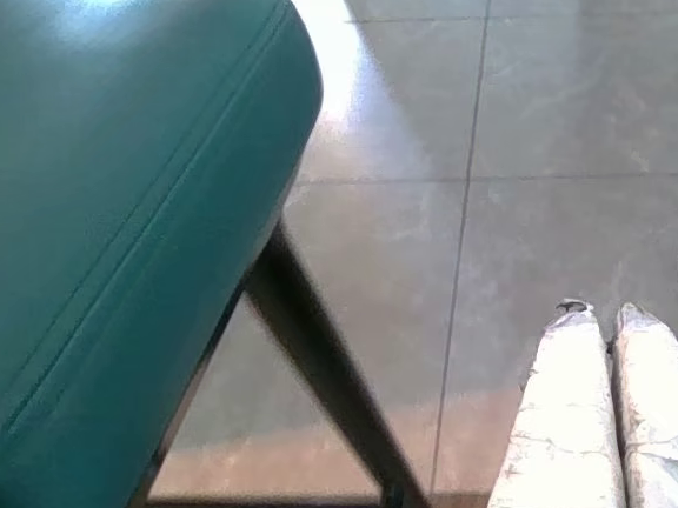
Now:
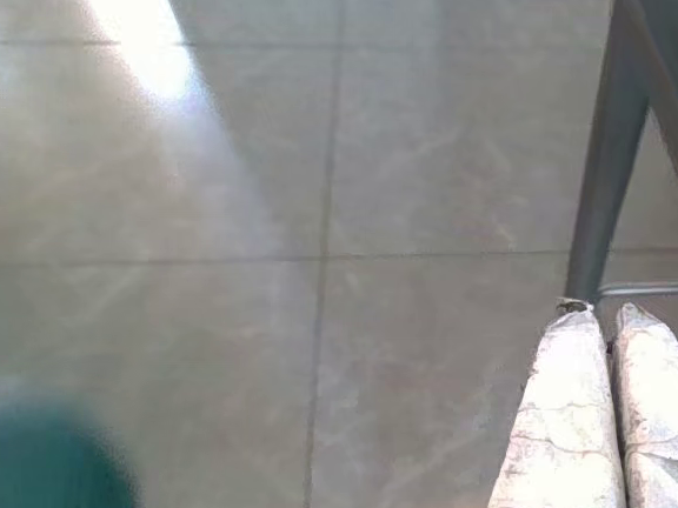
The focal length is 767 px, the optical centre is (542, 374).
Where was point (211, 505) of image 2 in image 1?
[361, 368]
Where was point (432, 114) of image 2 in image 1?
[571, 66]
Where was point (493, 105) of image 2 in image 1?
[629, 57]
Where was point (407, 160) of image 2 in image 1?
[547, 103]
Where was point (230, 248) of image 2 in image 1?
[386, 173]
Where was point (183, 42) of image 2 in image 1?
[352, 20]
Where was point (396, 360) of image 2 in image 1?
[531, 259]
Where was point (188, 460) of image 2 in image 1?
[343, 333]
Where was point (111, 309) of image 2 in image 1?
[283, 219]
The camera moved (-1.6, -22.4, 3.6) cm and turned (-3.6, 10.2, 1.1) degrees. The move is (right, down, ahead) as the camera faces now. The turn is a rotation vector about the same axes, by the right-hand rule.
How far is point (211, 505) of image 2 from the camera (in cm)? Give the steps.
Same point in image 1: (361, 368)
Lens distortion: small
Corrected for the turn = (361, 368) rotated by (3.6, -10.2, -1.1) degrees = (208, 323)
Disparity in y = 323 - 505 = -182 px
Pixels from centre = 323 - 374 = -51 px
Depth = (focal length × move down - pixels from centre × move ahead) / disparity = (767 × (-22.4) - (-51) × 3.6) / (-182) = (-17180.8 - (-183.6)) / (-182) = -16997.2 / (-182) = 93.4 cm
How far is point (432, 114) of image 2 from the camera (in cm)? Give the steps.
Same point in image 1: (571, 66)
Lens distortion: small
Corrected for the turn = (571, 66) rotated by (3.6, -10.2, -1.1) degrees = (426, 6)
Disparity in y = 6 - 114 = -108 px
Pixels from centre = 6 - 374 = -368 px
Depth = (focal length × move down - pixels from centre × move ahead) / disparity = (767 × (-22.4) - (-368) × 3.6) / (-108) = (-17180.8 - (-1324.8)) / (-108) = -15856 / (-108) = 146.8 cm
